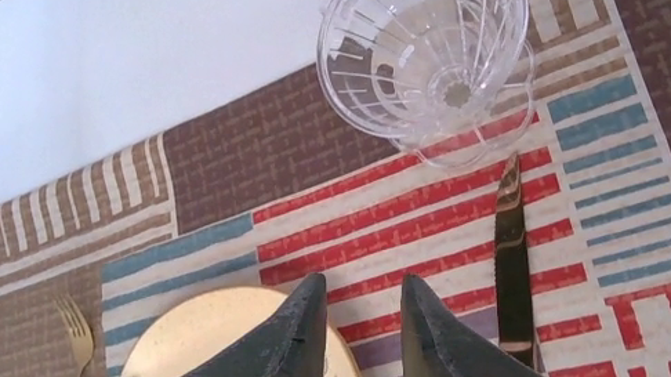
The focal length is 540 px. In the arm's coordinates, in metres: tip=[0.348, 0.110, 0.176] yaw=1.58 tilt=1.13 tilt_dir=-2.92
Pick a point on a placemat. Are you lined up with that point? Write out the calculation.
Placemat: at (666, 294)
Spot straight below the gripper: (489, 304)
Offset right in the image ~ 0.088 m
Offset up in the image ~ 0.002 m
Image right, in the arm's axes = (cos(yaw), sin(yaw)) = (cos(1.58), sin(1.58)) = (-0.009, 1.000)
Image up, in the arm's axes = (-sin(yaw), cos(yaw)) = (-1.000, -0.009)
Move = offset right * image right + offset up * image up = 0.088 * (-0.009, 1.000) + 0.002 * (-1.000, -0.009) = (-0.003, 0.088) m
New position = tip + move = (0.348, 0.110) + (-0.003, 0.088) = (0.345, 0.198) m
Length of the move = sqrt((-0.003)**2 + 0.088**2) = 0.088 m
Lined up (within 0.02 m)? 0.088 >= 0.02, so no
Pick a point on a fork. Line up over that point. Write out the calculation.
Fork: at (78, 326)
Spot straight below the gripper: (489, 304)
Offset right in the image ~ -0.326 m
Offset up in the image ~ -0.011 m
Image right, in the arm's axes = (cos(yaw), sin(yaw)) = (cos(1.58), sin(1.58)) = (-0.009, 1.000)
Image up, in the arm's axes = (-sin(yaw), cos(yaw)) = (-1.000, -0.009)
Move = offset right * image right + offset up * image up = -0.326 * (-0.009, 1.000) + (-0.011) * (-1.000, -0.009) = (0.014, -0.326) m
New position = tip + move = (0.348, 0.110) + (0.014, -0.326) = (0.362, -0.216) m
Length of the move = sqrt(0.014**2 + (-0.326)**2) = 0.326 m
Already lined up (within 0.02 m)? 0.326 >= 0.02, so no
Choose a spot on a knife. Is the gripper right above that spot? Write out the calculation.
Knife: at (510, 235)
Spot straight below the gripper: (489, 304)
Offset right in the image ~ 0.013 m
Offset up in the image ~ 0.038 m
Image right, in the arm's axes = (cos(yaw), sin(yaw)) = (cos(1.58), sin(1.58)) = (-0.009, 1.000)
Image up, in the arm's axes = (-sin(yaw), cos(yaw)) = (-1.000, -0.009)
Move = offset right * image right + offset up * image up = 0.013 * (-0.009, 1.000) + 0.038 * (-1.000, -0.009) = (-0.038, 0.013) m
New position = tip + move = (0.348, 0.110) + (-0.038, 0.013) = (0.310, 0.123) m
Length of the move = sqrt((-0.038)**2 + 0.013**2) = 0.040 m
Lined up (within 0.02 m)? 0.040 >= 0.02, so no
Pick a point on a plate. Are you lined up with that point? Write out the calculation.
Plate: at (213, 319)
Spot straight below the gripper: (489, 304)
Offset right in the image ~ -0.177 m
Offset up in the image ~ -0.007 m
Image right, in the arm's axes = (cos(yaw), sin(yaw)) = (cos(1.58), sin(1.58)) = (-0.009, 1.000)
Image up, in the arm's axes = (-sin(yaw), cos(yaw)) = (-1.000, -0.009)
Move = offset right * image right + offset up * image up = -0.177 * (-0.009, 1.000) + (-0.007) * (-1.000, -0.009) = (0.009, -0.177) m
New position = tip + move = (0.348, 0.110) + (0.009, -0.177) = (0.357, -0.067) m
Length of the move = sqrt(0.009**2 + (-0.177)**2) = 0.177 m
Lined up (within 0.02 m)? 0.177 >= 0.02, so no
